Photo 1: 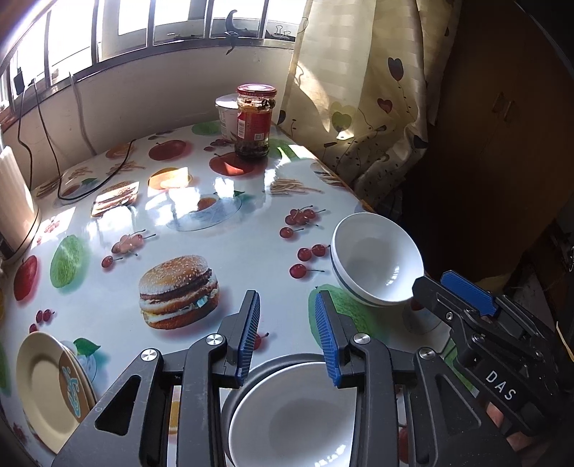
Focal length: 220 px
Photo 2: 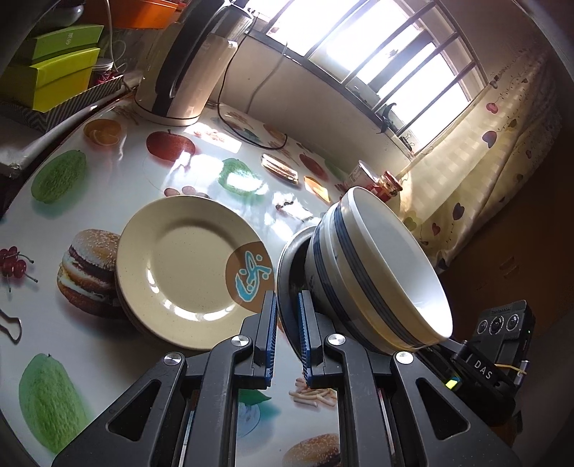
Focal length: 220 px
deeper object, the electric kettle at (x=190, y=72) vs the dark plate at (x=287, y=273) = electric kettle
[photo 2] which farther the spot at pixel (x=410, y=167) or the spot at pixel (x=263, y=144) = spot at pixel (x=410, y=167)
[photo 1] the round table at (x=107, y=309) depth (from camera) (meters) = 0.18
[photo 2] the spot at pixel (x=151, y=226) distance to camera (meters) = 0.17
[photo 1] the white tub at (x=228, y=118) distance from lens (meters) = 0.37
